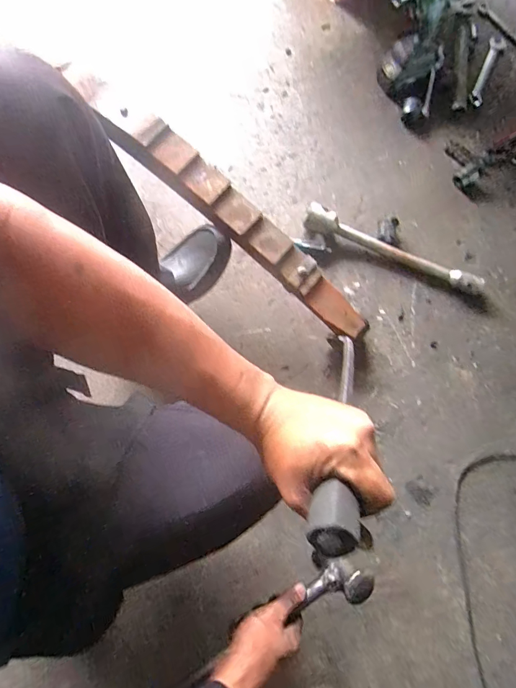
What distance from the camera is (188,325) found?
0.311m

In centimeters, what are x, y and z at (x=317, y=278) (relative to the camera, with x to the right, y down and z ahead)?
(11.2, -12.3, 73.7)

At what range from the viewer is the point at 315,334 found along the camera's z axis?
81.8 cm

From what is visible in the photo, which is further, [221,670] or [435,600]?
[435,600]

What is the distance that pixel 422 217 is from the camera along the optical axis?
34.64 inches

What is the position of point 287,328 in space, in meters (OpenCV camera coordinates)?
(0.062, -0.032, 0.824)

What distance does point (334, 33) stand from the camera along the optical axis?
3.432 feet

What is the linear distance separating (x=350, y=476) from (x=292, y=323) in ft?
1.819

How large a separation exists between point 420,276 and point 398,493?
458 mm

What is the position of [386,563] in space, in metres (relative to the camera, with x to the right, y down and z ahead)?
(0.239, 0.408, 0.716)

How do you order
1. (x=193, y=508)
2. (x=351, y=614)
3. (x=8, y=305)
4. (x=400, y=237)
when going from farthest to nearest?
(x=400, y=237) > (x=351, y=614) > (x=193, y=508) > (x=8, y=305)

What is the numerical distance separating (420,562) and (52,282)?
0.774 m

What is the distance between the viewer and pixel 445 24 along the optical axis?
3.377 ft

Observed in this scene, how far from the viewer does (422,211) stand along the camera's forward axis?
0.880 metres

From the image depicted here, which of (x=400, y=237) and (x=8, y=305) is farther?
(x=400, y=237)

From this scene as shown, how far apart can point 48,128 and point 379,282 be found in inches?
27.12

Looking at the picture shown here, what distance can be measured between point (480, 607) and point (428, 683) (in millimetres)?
159

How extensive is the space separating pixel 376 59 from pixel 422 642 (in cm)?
129.8

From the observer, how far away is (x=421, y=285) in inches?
33.78

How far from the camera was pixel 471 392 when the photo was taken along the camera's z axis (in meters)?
0.797

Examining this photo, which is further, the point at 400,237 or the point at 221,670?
the point at 400,237

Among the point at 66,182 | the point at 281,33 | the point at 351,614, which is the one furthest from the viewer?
the point at 281,33

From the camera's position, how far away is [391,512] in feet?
2.389
